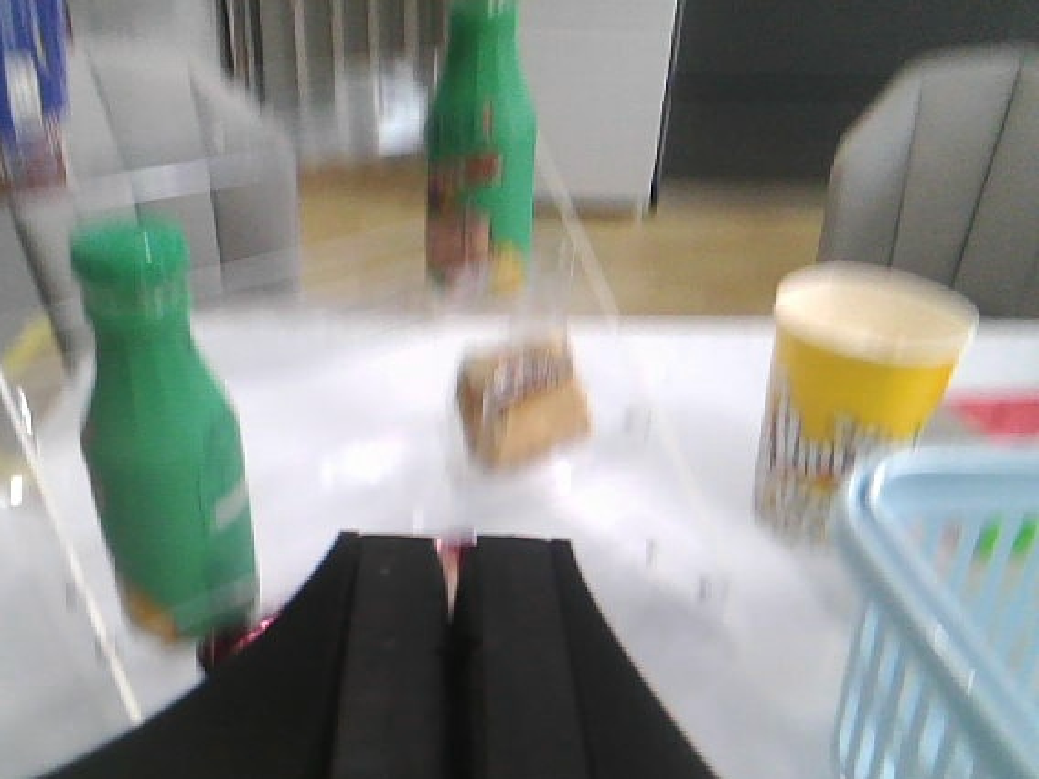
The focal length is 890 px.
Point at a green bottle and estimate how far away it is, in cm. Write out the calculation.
Location: (163, 445)
Edge pixels: (111, 221), (204, 632)
Apparent size = √((204 − 111)² + (632 − 221)²) = 421 px
Real size ≈ 18.8 cm
Depth = focal length × real size ÷ apparent size = 890 × 18.8 ÷ 421 = 39.7 cm
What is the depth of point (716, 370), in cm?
86.3
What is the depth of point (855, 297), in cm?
60.4
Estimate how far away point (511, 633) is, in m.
0.093
